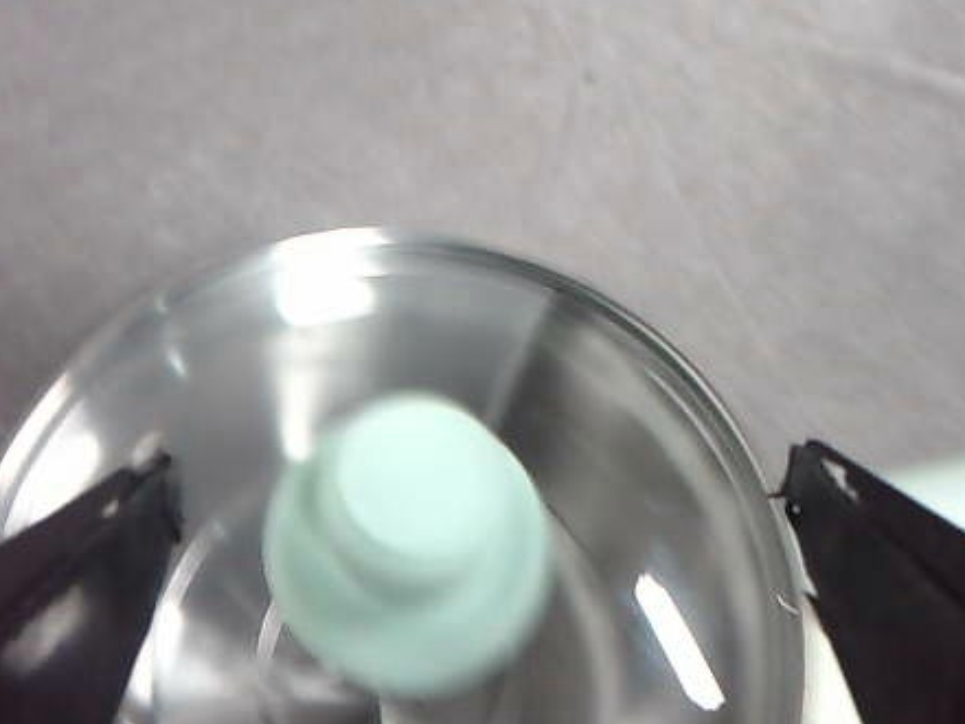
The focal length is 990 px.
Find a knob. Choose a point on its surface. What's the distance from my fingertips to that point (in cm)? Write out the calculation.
Where the fingertips would meet: at (493, 477), depth: about 12.3 cm
Knob: at (409, 536), depth: about 15.3 cm
Ahead = object depth - fingertip depth = 15.3 - 12.3 = 3.0 cm
Right of the fingertips: about -1.3 cm
Down from the fingertips: about 1.6 cm
Total distance = sqrt(ahead^2 + right^2 + down^2) = sqrt(3.0^2 + (-1.3)^2 + 1.6^2) = 3.6 cm
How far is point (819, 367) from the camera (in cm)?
40.7
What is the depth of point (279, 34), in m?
0.489
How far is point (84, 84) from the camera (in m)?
0.452
